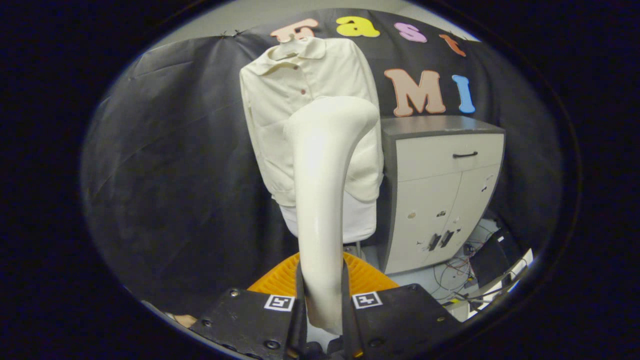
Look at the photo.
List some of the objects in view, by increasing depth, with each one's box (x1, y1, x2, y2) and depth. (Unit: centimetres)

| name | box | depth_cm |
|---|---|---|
| cream button jacket | [240, 38, 383, 206] | 37.7 |
| white cabinet | [375, 116, 504, 274] | 40.5 |
| yellow letter | [384, 69, 446, 117] | 61.1 |

